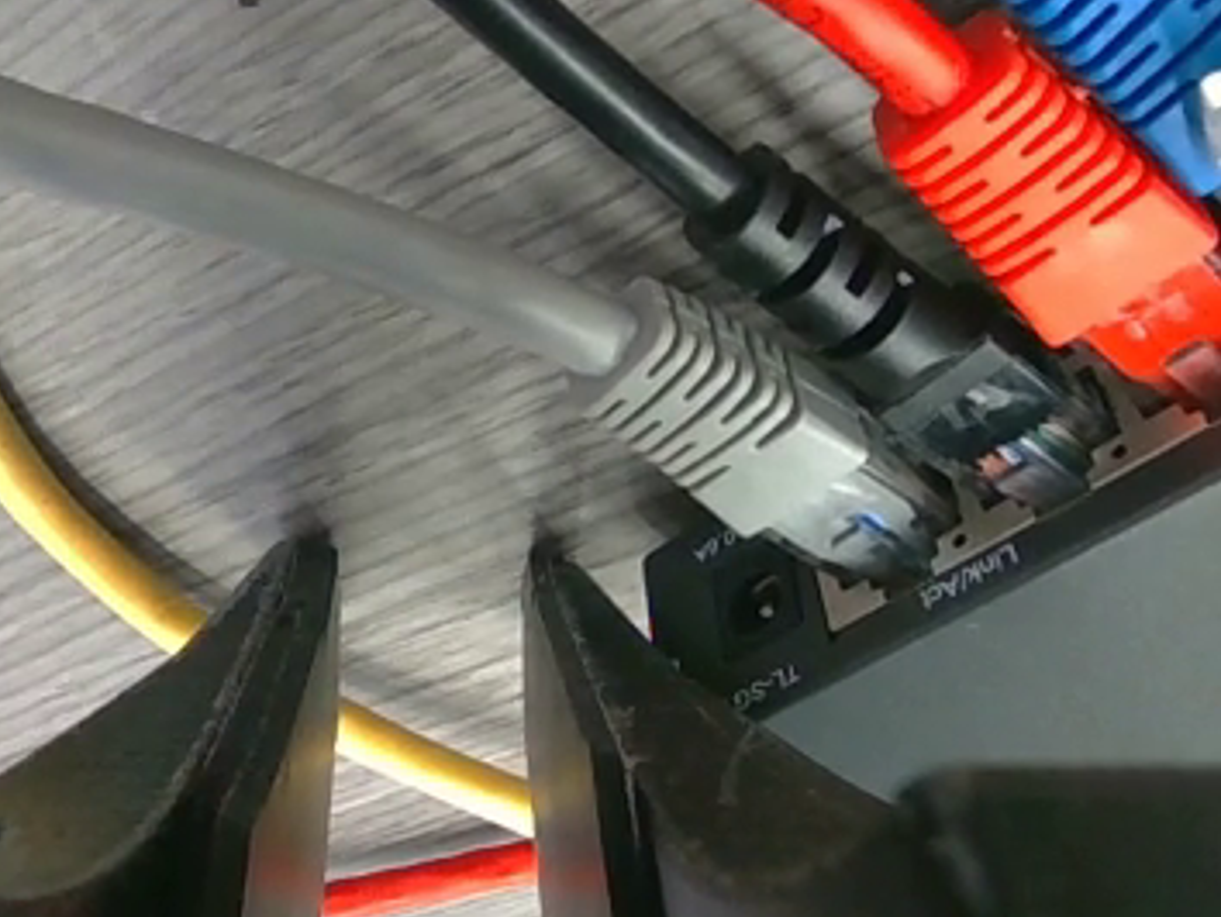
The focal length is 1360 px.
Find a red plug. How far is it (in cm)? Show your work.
Position in the image: (1026, 170)
Edges: (1012, 299), (1151, 160)
Size in pixels = √((1151 − 1012)² + (299 − 160)²) = 197 px
Physical size ≈ 1.2 cm
Depth = focal length × physical size / size in pixels = 1360 × 1.2 / 197 = 8.3 cm
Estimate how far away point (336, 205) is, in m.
0.089
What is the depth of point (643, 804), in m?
0.079
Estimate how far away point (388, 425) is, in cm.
13.5
